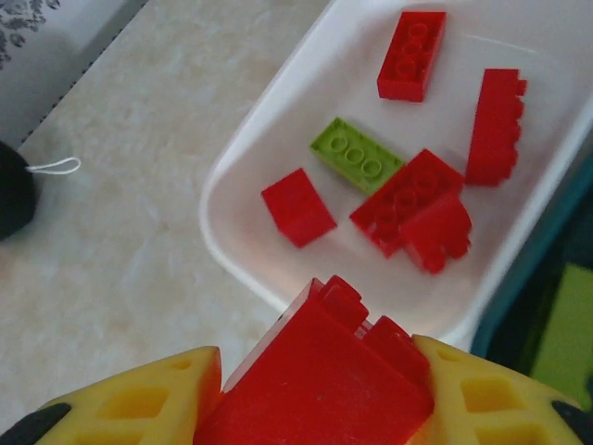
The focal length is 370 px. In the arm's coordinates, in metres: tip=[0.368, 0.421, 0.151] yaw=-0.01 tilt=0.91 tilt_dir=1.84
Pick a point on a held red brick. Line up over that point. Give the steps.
Held red brick: pixel (324, 399)
Going straight down, the gripper lands at: (299, 364)
Gap right in the picture ≈ 0.012 m
Gap up in the picture ≈ -0.007 m
Picture right, in the arm's axes = (cos(yaw), sin(yaw)) = (cos(-0.01), sin(-0.01)) = (1.000, -0.010)
Picture up, in the arm's axes = (-sin(yaw), cos(yaw)) = (0.010, 1.000)
Move = gap right × picture right + gap up × picture up = 0.012 × (1.000, -0.010) + (-0.007) × (0.010, 1.000) = (0.012, -0.007) m
New position = tip + move = (0.368, 0.421) + (0.012, -0.007) = (0.380, 0.414) m
Length of the move = √(0.012² + (-0.007)²) = 0.014 m
Lined up before moving (within 0.02 m)? 0.014 < 0.02, so yes
